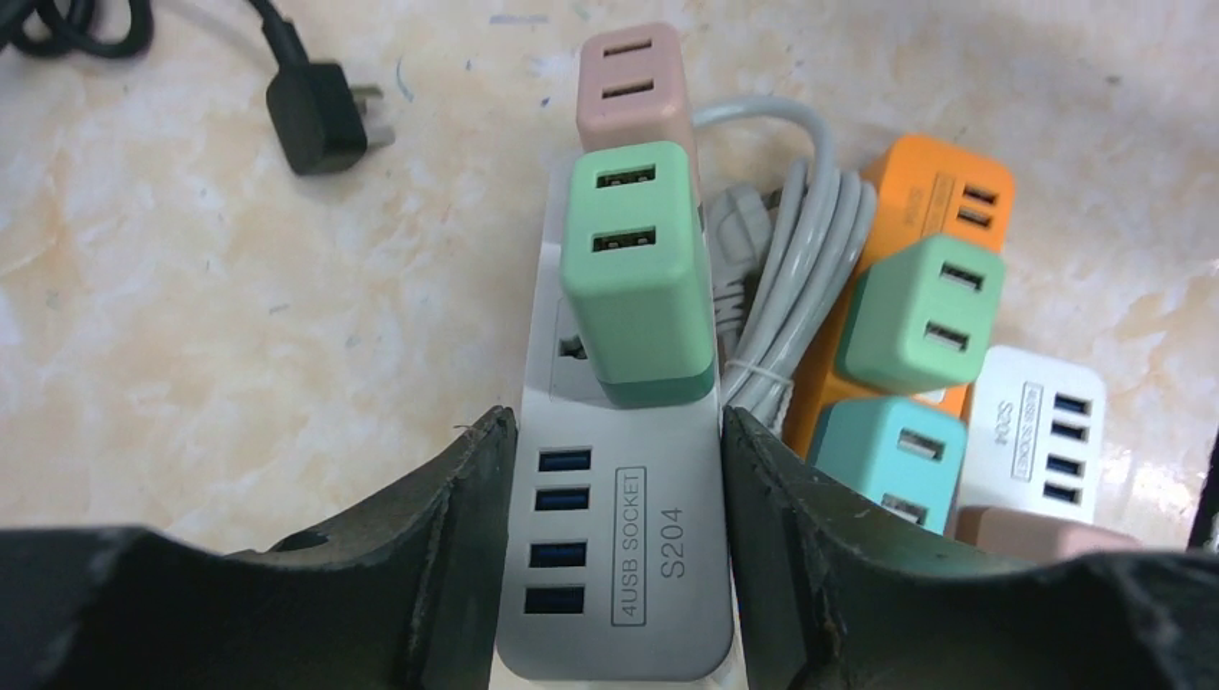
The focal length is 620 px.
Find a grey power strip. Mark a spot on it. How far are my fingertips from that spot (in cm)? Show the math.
Where the fingertips would meet: pixel (619, 425), depth ~ 14.9 cm
Grey power strip: pixel (624, 617), depth ~ 12.3 cm
Ahead = object depth - fingertip depth = 12.3 - 14.9 = -2.6 cm
Right of the fingertips ~ 0.1 cm
Down from the fingertips ~ 3.5 cm
Straight-line distance = sqrt(ahead**2 + right**2 + down**2) = sqrt((-2.6)**2 + 0.1**2 + 3.5**2) = 4.4 cm
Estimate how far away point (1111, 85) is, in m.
0.271
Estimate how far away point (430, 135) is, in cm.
24.9
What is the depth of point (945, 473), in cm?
16.3
